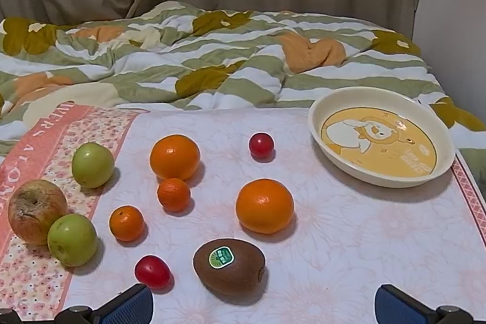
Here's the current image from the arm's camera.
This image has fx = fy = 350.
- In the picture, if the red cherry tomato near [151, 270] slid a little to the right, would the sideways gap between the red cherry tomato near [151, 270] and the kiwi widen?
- no
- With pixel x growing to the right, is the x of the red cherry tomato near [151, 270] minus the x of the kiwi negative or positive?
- negative
